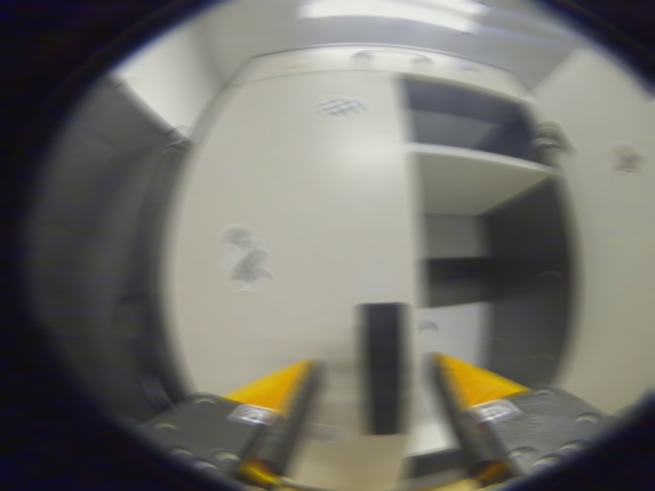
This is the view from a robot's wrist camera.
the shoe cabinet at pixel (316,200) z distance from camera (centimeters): 20.8
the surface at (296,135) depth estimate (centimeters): 22.9
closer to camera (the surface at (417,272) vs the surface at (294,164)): surface at (417,272)
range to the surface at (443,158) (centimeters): 25.7
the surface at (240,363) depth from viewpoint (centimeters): 18.6
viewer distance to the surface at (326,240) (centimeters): 19.9
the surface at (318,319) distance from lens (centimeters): 18.6
